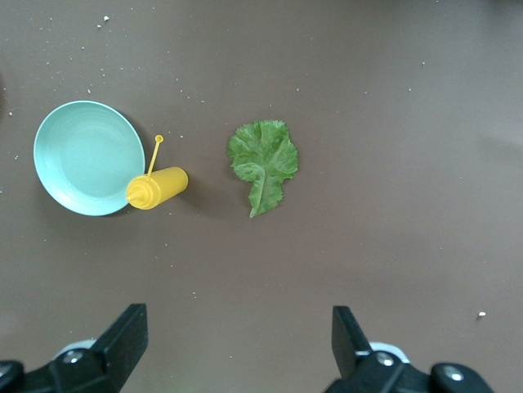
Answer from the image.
the leaf real width: 10.9 centimeters
the yellow squeeze bottle depth: 41.9 centimeters
viewer distance to the mint-green plate: 56.2 centimeters
